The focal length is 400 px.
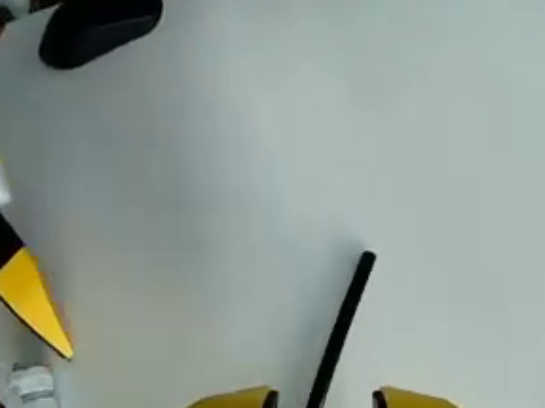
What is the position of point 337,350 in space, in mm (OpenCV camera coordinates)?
(25, 59, 153)

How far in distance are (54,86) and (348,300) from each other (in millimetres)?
240

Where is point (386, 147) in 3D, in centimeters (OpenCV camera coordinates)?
(6.1, -3.1, 21.0)

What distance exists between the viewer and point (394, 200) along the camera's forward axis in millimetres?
192

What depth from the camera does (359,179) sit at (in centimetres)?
19.9

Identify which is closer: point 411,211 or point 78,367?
point 78,367

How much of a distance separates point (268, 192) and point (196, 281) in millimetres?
56

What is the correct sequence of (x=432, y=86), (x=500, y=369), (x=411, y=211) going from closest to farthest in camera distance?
(x=500, y=369) < (x=411, y=211) < (x=432, y=86)

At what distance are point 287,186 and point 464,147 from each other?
0.104m

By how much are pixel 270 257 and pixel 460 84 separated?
0.171 metres

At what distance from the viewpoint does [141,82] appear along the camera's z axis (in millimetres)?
243

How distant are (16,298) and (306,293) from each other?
0.400 ft

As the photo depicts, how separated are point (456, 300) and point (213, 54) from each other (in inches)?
8.23

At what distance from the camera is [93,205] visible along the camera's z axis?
0.196m

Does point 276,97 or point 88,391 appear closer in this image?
point 88,391

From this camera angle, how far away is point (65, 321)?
0.540ft

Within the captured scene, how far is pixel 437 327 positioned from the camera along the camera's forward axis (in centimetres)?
15.8

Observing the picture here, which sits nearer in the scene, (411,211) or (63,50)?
(411,211)

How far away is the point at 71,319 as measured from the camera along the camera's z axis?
0.165m

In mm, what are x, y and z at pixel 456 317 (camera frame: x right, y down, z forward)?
(81, 51, 160)

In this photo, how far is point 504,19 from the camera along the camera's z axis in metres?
0.283

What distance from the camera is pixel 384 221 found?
187 millimetres

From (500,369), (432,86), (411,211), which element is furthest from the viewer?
(432,86)
